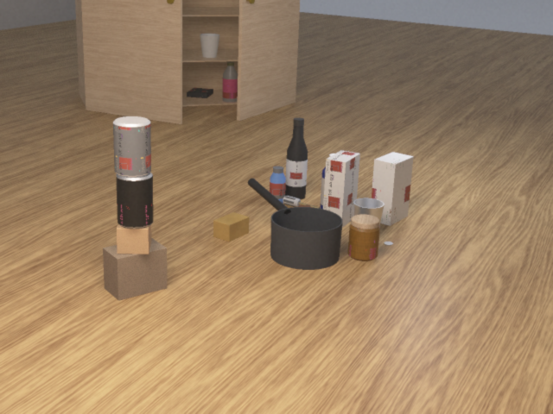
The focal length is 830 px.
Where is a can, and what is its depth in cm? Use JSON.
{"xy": [132, 147], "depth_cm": 163.9}
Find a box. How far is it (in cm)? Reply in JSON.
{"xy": [392, 185], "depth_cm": 216.8}
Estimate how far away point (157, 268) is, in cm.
176.1
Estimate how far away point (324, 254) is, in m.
1.91
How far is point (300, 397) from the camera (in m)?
1.41
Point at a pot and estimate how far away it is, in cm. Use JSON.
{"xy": [301, 243], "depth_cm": 189.0}
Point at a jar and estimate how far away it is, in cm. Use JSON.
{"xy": [364, 237], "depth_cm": 194.7}
